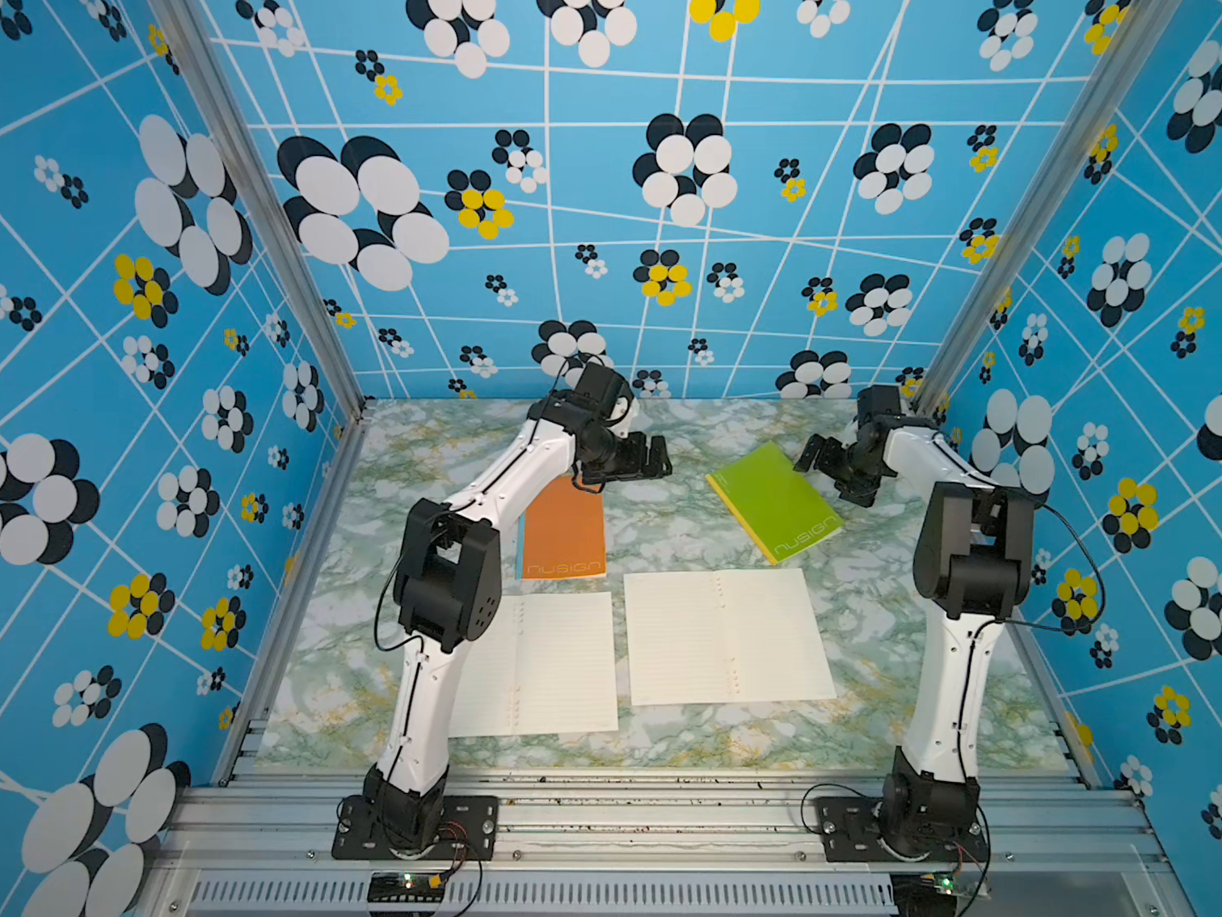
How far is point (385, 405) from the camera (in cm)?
123.9
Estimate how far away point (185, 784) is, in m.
0.785
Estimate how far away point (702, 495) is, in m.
1.089
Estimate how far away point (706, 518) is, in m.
1.057
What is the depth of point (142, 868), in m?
0.717
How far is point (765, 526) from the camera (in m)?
1.034
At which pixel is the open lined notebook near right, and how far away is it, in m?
(718, 635), 0.927 m
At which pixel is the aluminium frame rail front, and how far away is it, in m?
(639, 841), 0.749 m
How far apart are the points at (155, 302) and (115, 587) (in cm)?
34.2
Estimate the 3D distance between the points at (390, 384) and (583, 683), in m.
0.739
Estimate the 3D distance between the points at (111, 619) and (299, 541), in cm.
41.2
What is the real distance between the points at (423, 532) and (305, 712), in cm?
47.9
